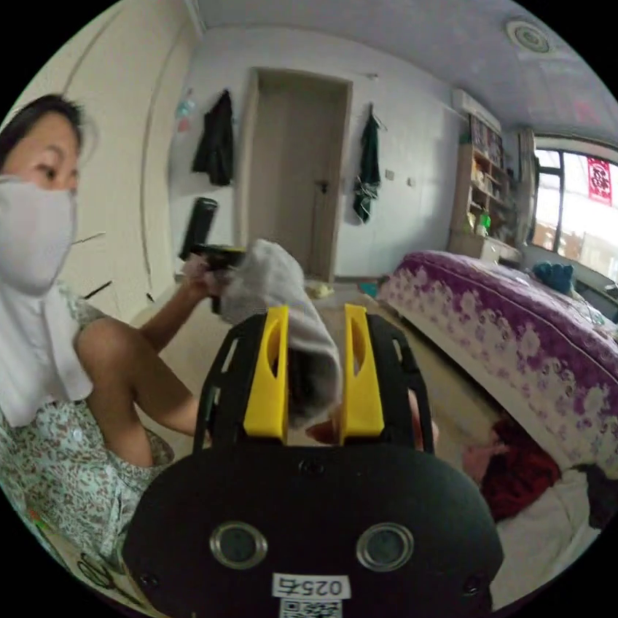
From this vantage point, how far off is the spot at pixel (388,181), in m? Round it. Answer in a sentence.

The spot at pixel (388,181) is at a depth of 1.9 m.

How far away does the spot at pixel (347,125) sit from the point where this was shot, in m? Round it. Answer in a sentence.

The spot at pixel (347,125) has a depth from the camera of 1.6 m.

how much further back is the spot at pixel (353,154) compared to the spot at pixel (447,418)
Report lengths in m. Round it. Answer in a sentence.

The additional distance from the camera to the spot at pixel (353,154), beyond the spot at pixel (447,418), is 1.0 m.

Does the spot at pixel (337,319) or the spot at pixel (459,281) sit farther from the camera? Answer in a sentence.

In terms of distance to the camera, between the spot at pixel (337,319) and the spot at pixel (459,281) the larger belongs to the spot at pixel (337,319).

